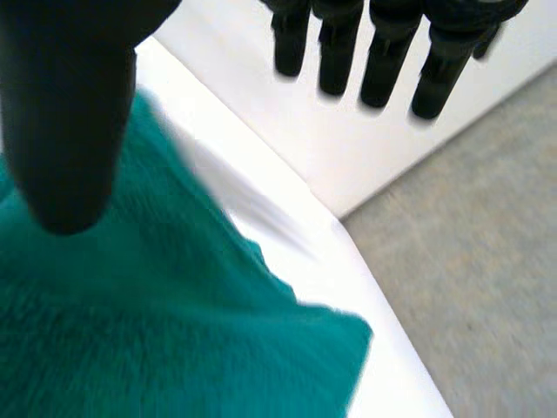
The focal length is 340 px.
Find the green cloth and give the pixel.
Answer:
[131,331]

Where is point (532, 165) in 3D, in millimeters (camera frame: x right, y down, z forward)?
(484, -78, 641)

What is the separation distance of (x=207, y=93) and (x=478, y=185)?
1.819 feet

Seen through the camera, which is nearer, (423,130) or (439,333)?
(439,333)

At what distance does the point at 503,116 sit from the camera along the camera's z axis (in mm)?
731

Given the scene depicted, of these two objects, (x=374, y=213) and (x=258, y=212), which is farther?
(x=374, y=213)

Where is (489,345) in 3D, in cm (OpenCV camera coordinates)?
(34.0, 22.1, 53.9)

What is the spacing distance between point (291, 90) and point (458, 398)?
574 mm

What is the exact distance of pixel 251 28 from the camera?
54.0 centimetres

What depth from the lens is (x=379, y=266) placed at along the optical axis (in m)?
0.73

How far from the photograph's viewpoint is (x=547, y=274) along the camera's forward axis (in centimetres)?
53.8

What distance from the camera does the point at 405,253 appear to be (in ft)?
2.34

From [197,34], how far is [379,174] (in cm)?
48.5

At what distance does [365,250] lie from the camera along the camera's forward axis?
30.62 inches

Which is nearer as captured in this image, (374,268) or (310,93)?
(310,93)

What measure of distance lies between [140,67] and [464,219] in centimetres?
62.4

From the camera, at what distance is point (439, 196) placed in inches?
28.82

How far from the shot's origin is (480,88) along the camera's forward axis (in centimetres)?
70.4
